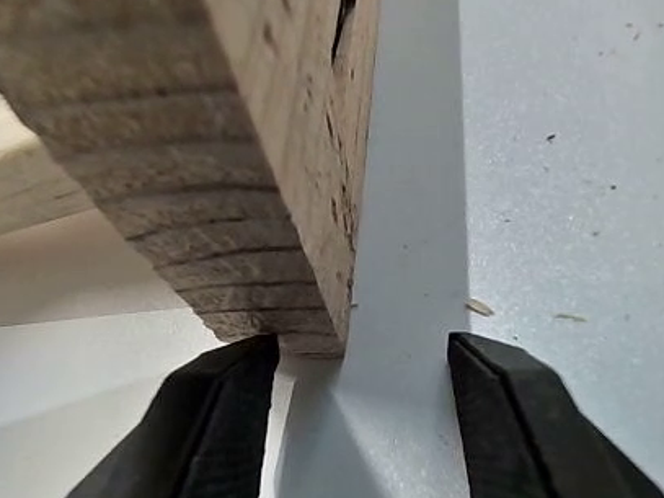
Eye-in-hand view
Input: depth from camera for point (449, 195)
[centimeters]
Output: 12.4 cm
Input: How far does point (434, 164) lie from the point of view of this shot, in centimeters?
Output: 13.1 cm
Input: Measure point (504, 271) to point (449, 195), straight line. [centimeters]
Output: 2.6 cm
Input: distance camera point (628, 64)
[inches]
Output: 5.3 in
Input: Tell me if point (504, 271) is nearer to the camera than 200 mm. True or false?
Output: true
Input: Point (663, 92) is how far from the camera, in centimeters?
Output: 12.6 cm
